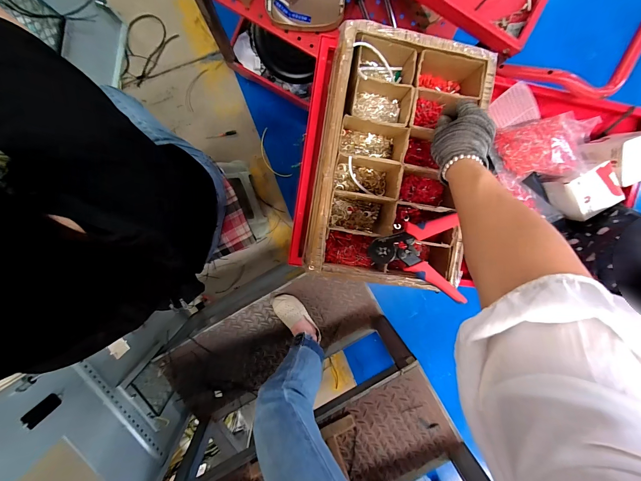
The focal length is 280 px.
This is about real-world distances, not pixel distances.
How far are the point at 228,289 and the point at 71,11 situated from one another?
117.0 centimetres

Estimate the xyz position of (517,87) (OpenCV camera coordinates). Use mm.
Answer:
(372, -289, 533)

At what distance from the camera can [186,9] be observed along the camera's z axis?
1.200m

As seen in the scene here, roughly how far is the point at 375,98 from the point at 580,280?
15.66 inches

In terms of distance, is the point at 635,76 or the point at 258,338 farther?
the point at 635,76

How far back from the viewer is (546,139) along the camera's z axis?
52.3cm

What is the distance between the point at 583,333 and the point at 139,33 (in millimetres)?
1726

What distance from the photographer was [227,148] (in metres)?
1.329

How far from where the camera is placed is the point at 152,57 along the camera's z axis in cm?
126.4

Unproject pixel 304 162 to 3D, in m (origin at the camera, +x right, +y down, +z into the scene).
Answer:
(-0.030, -0.146, 0.530)

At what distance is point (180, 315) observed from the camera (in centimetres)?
131.0

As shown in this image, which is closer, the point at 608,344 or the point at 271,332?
the point at 608,344

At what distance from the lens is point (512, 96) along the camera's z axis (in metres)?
0.541

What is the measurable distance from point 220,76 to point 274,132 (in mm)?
338

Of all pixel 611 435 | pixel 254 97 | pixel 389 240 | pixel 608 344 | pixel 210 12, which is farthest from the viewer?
pixel 254 97

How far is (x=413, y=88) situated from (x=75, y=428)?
107.0cm

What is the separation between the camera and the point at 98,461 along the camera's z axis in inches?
27.99

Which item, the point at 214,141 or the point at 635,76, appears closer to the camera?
the point at 214,141

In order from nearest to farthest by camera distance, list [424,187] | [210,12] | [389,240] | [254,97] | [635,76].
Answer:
[389,240] < [424,187] < [210,12] < [254,97] < [635,76]

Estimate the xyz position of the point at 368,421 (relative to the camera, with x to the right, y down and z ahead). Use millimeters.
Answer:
(129, 490, 763)

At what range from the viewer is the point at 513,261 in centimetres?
24.2

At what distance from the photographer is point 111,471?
28.56 inches

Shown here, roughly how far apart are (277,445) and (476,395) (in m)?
0.412
